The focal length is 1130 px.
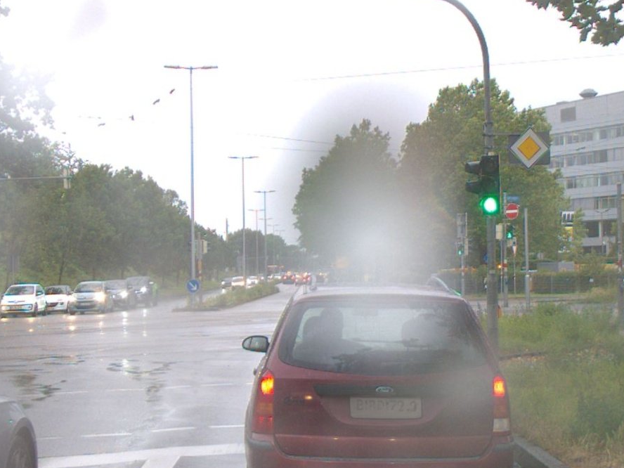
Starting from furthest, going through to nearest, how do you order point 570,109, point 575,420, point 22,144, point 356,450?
point 22,144
point 570,109
point 575,420
point 356,450

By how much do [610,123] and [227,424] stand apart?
277 cm

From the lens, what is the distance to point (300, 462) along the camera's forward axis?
20.9ft

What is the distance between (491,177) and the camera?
1617 cm

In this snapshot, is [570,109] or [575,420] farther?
[570,109]

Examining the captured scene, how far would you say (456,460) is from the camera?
645 centimetres

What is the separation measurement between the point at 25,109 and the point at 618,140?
62822 mm

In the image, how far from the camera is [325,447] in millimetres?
6375

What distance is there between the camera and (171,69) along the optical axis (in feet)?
166

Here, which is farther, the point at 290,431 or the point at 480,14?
the point at 480,14

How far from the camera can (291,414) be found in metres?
6.40

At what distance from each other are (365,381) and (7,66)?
6056 cm

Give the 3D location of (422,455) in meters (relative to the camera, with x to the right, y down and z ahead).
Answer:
(0.62, 1.18, 6.32)

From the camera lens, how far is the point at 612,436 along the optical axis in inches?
349

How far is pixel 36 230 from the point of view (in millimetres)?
75494

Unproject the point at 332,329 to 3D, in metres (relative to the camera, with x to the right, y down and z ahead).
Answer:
(0.12, 0.52, 6.43)

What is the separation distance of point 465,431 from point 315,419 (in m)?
0.85

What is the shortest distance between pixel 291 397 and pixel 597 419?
3.50 metres

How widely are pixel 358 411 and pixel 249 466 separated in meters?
0.71

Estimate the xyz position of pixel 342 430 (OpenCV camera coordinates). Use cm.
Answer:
(17, 106, 638)

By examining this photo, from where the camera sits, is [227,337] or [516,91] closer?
[227,337]

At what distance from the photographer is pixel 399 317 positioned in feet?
21.2

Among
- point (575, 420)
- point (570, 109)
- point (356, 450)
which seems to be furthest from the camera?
point (570, 109)
